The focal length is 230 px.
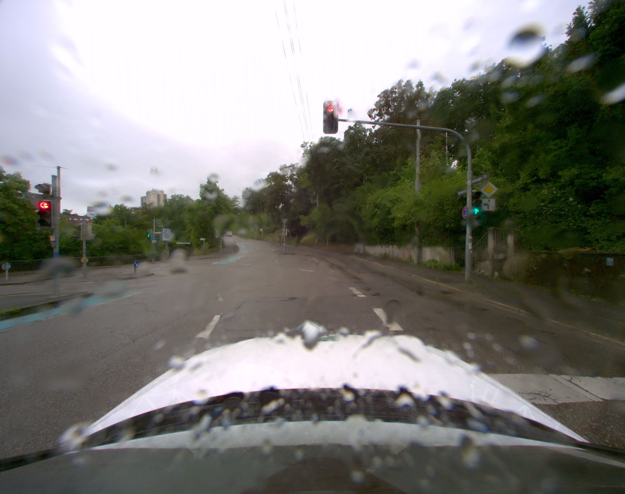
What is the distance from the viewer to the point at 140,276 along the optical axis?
12.9 m

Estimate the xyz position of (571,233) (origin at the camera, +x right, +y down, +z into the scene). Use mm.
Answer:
(7365, -344, 6769)

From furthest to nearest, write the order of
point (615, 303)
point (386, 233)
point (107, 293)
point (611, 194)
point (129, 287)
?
point (386, 233), point (129, 287), point (107, 293), point (611, 194), point (615, 303)

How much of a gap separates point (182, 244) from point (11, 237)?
1537 inches

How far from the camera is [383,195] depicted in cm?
1929

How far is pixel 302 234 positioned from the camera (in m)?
55.4

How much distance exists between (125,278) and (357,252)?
21.4 m

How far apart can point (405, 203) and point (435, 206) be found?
13.8ft

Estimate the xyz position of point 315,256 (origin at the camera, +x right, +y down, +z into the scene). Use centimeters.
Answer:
(-9, 111, 2374)

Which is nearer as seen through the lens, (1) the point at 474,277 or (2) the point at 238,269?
(1) the point at 474,277

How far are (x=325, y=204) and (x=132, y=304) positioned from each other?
3082cm

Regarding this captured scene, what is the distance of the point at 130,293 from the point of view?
8.41m

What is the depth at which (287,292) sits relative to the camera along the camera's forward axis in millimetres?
7594

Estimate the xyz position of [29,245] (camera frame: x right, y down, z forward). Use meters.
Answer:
(-26.02, 0.00, 21.18)

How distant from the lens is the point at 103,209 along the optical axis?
6566cm

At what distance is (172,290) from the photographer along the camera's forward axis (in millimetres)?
8752

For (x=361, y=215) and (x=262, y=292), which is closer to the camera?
(x=262, y=292)

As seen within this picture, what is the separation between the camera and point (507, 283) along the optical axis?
8.19 m

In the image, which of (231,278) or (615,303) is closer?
(615,303)

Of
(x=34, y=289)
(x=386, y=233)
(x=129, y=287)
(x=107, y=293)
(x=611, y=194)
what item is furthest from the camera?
(x=386, y=233)

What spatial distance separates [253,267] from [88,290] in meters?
7.99

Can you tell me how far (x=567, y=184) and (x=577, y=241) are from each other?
1788 mm

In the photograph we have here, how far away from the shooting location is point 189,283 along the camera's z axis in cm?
1020
